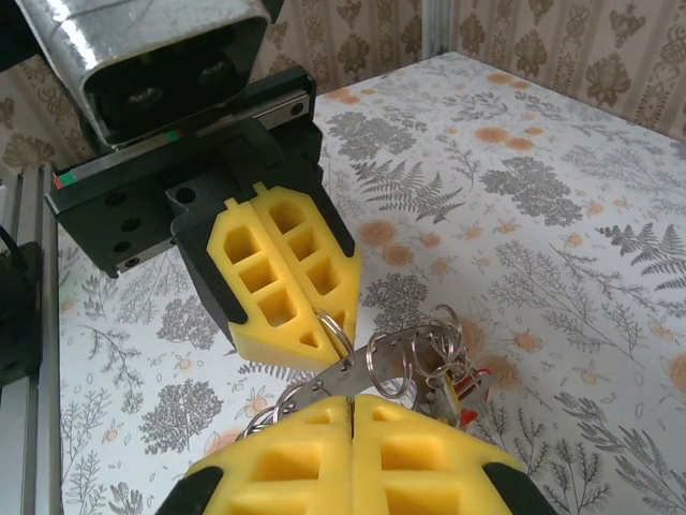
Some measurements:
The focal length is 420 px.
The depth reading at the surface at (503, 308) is thirty-six centimetres.
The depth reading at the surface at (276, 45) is seventy-one centimetres.
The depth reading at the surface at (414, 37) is eighty-two centimetres.
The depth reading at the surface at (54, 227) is fifty-two centimetres.
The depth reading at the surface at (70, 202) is twelve centimetres.
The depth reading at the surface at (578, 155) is fifty centimetres.
